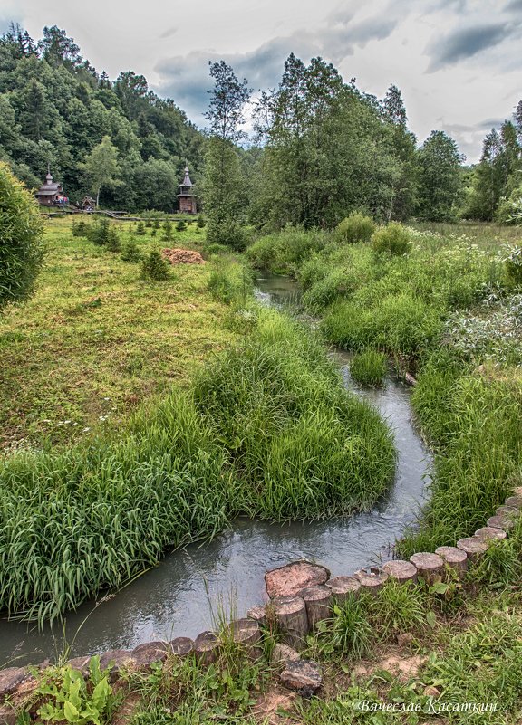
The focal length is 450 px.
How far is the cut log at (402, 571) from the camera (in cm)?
316.8
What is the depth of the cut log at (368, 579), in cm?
311.9
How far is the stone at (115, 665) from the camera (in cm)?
258.4
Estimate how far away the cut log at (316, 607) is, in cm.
293.0
